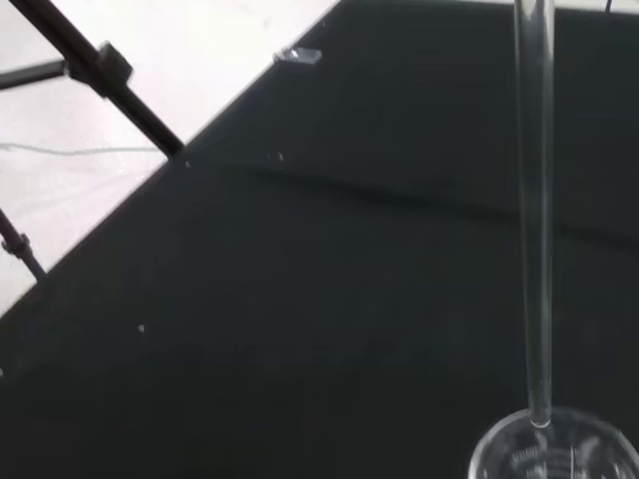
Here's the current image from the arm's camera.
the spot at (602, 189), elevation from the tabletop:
0.00 m
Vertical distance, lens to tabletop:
0.37 m
